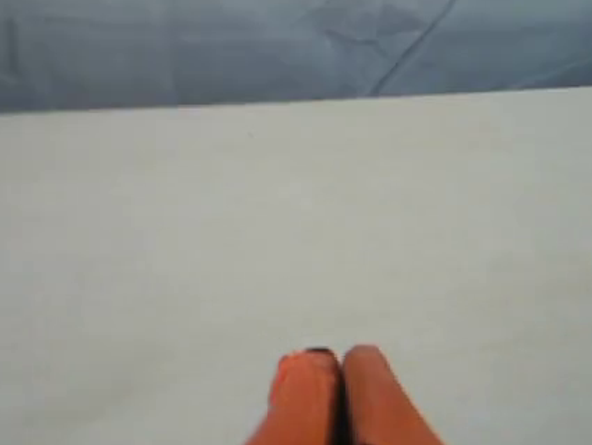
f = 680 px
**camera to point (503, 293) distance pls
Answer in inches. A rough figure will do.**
15 inches

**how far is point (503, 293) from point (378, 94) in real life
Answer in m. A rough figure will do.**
0.23 metres

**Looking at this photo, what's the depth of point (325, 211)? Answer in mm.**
409 millimetres

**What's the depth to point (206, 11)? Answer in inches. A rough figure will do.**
19 inches

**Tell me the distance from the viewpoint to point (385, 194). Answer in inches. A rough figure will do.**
17 inches

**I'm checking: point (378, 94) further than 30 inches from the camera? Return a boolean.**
false

